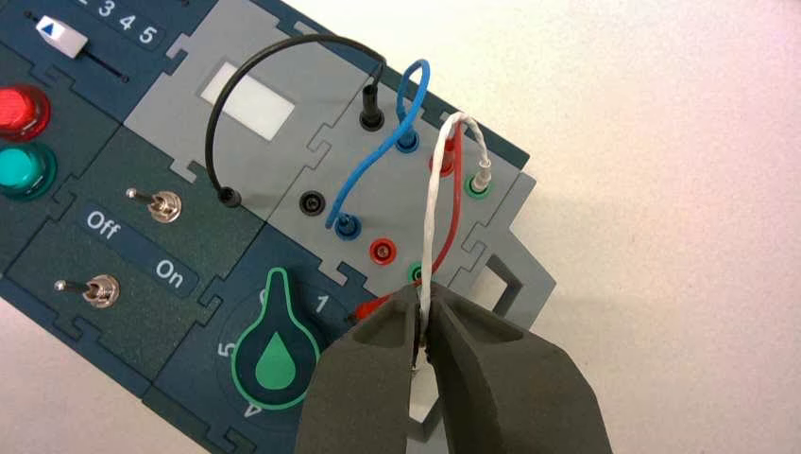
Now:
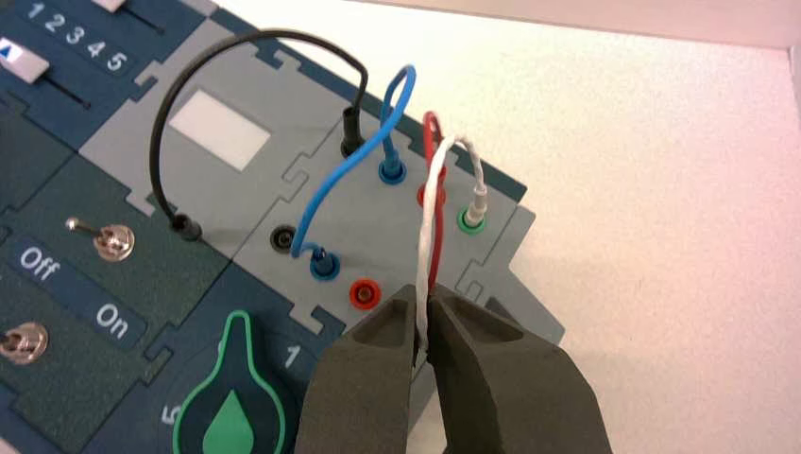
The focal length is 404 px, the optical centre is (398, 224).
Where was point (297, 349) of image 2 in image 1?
[325, 297]
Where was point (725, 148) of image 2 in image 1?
[731, 107]
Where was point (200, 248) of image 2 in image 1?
[239, 211]
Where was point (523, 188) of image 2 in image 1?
[526, 156]
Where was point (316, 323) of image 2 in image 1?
[342, 276]
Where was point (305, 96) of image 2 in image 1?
[325, 68]
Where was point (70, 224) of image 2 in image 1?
[130, 193]
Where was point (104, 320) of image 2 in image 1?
[162, 273]
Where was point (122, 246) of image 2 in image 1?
[171, 210]
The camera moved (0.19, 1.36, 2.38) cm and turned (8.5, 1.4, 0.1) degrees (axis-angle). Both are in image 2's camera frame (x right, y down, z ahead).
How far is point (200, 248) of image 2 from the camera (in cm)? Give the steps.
Same point in image 1: (239, 211)
Lens distortion: small
Without the rotation = (239, 211) rotated by (-8.5, -1.4, -0.1) degrees = (226, 272)
Disparity in x = 226 - 200 = 26 px
Pixels from centre = 226 - 398 = -172 px
Depth = (focal length * move right - pixels from centre * move ahead) / disparity = (404 * 0.19 - (-172) * 2.38) / 26 = (76.76 - (-409.36)) / 26 = 486.12 / 26 = 18.7 cm
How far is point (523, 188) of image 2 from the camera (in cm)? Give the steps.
Same point in image 1: (526, 156)
Lens distortion: small
Without the rotation = (526, 156) rotated by (-8.5, -1.4, -0.1) degrees = (513, 217)
Disparity in y = 217 - 188 = 29 px
Pixels from centre = 217 - 224 = -7 px
Depth = (focal length * move down - pixels from centre * move ahead) / disparity = (404 * 1.36 - (-7) * 2.38) / 29 = (549.44 - (-16.66)) / 29 = 566.1 / 29 = 19.5 cm
